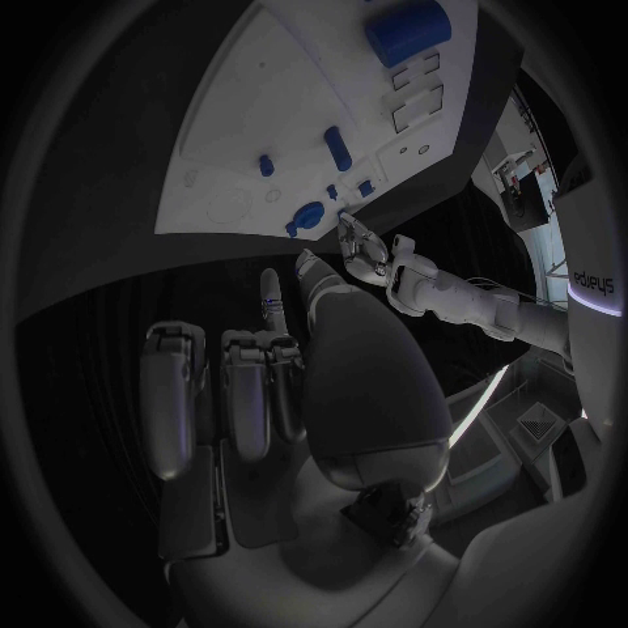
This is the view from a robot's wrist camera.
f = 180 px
Pick the nearer of the surface at [408, 165] and the surface at [298, 245].
=> the surface at [408, 165]
Say whether the surface at [190, 168] sits closer to the lens than the surface at [226, 209] does.
=> yes
Checking: how far is the surface at [219, 221] from the surface at [408, 165]? Report lengths in mm.
=> approximately 339 mm
What's the camera's distance to the surface at [226, 149]? Report lengths in mm.
=> approximately 115 mm
Determine whether the surface at [219, 221] is located at a distance greater than 500 mm from the camera.
=> no
How far does the camera sit from the surface at [308, 221]? Report lengths in mm.
=> approximately 312 mm
